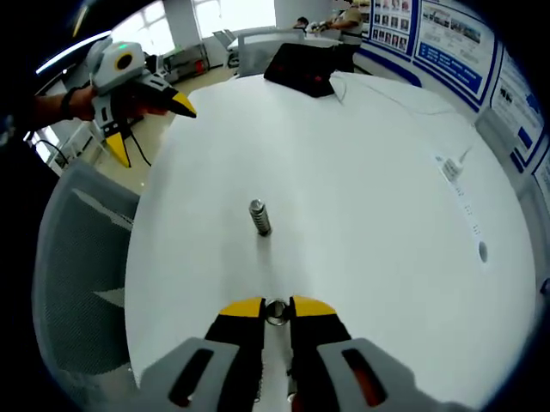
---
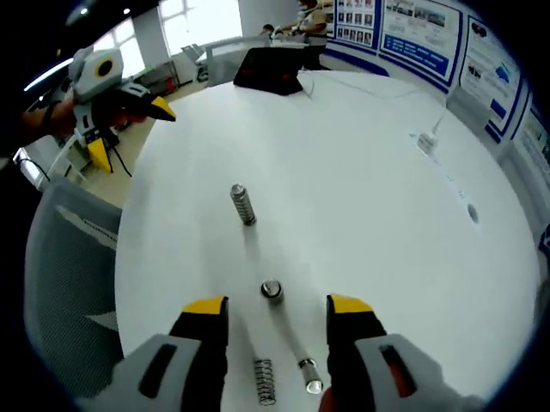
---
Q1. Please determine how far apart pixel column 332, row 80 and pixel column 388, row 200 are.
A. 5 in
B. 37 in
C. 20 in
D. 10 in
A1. C

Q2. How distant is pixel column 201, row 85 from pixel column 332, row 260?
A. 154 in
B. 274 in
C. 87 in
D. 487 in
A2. A

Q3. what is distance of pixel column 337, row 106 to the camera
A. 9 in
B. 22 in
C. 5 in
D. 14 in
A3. D

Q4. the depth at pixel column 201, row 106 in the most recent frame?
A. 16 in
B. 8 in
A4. A

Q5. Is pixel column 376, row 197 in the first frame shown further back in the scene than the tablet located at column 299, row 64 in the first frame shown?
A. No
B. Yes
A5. A

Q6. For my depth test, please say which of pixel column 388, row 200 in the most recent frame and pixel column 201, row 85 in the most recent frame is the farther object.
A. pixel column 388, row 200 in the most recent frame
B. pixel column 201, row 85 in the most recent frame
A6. B

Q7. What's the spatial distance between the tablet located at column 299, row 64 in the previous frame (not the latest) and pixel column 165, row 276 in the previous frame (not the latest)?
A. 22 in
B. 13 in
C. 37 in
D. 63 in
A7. A

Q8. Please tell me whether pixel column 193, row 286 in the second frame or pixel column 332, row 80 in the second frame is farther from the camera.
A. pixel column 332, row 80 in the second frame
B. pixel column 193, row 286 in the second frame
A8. A

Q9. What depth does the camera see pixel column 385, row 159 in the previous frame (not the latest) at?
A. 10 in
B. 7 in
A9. A

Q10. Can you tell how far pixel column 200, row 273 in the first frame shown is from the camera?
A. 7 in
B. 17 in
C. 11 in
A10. A

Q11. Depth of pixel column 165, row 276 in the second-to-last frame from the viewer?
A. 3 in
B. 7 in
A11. B

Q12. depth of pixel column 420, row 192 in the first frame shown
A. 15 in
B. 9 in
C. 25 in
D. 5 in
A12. B

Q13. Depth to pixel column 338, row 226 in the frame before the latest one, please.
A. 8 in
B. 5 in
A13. A

